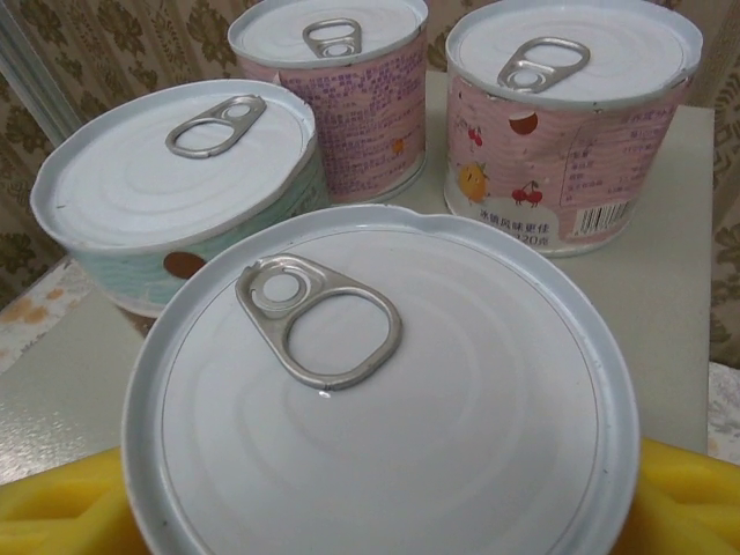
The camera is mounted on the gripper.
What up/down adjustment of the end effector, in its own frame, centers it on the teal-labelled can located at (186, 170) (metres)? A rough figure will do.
up: 0.05 m
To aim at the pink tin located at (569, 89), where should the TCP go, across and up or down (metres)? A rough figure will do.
right: 0.05 m, up: 0.07 m
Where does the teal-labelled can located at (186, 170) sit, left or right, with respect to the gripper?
left
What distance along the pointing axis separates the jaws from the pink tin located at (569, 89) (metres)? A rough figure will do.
around 0.06 m
